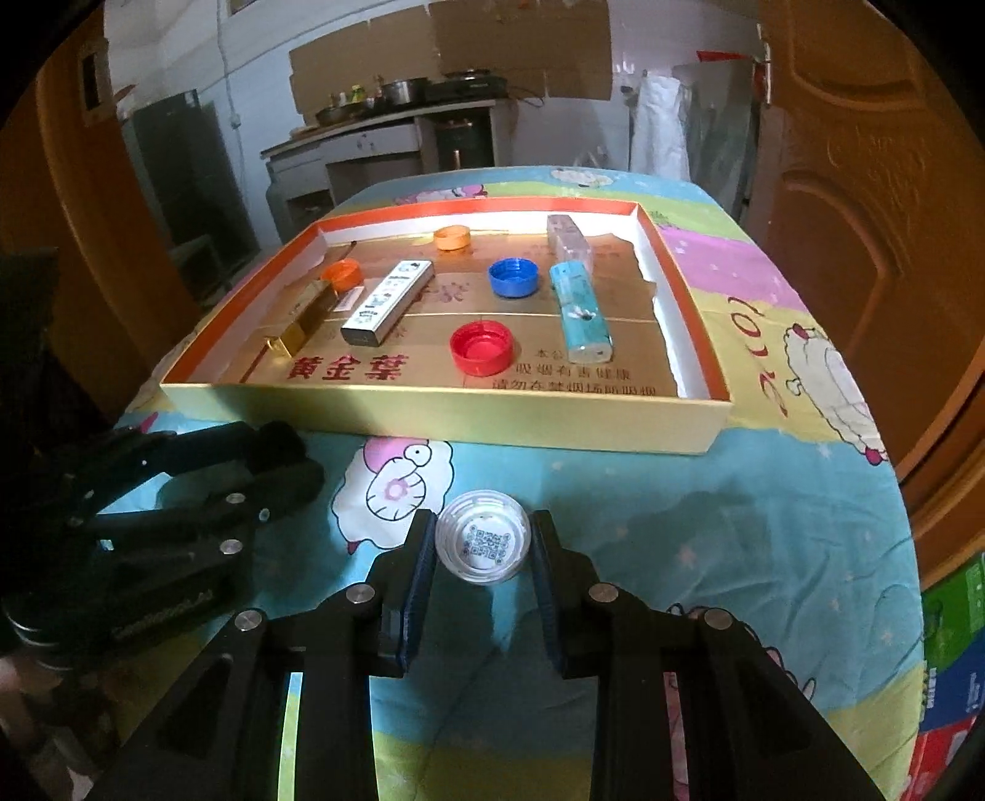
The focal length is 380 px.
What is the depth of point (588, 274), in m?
0.211
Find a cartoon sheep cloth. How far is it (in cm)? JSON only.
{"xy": [394, 477], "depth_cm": 15.2}
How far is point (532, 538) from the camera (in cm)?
11.3
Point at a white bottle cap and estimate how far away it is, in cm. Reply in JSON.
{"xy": [484, 529], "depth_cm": 11.7}
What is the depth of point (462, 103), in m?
1.106
